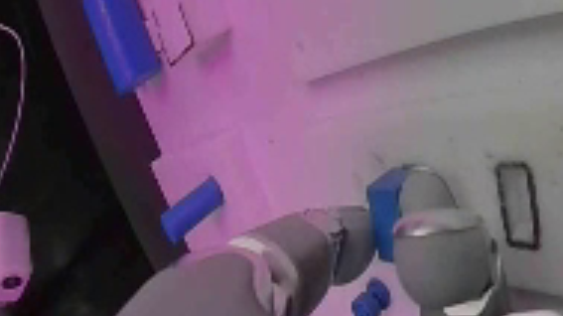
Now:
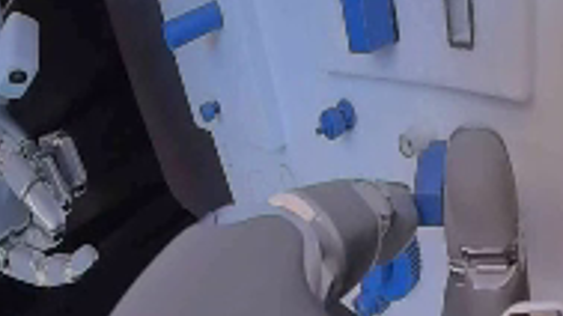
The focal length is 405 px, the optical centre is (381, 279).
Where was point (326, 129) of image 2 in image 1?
out of view
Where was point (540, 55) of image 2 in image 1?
out of view
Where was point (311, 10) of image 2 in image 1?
[328, 196]
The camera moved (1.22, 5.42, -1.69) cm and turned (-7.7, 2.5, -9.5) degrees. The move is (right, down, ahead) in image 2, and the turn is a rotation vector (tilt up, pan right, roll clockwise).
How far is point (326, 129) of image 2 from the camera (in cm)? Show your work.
In image 1: out of view, so can't triangulate
Depth ≈ 21.5 cm
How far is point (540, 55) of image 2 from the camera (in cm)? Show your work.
In image 1: out of view, so can't triangulate
Depth ≈ 12.9 cm
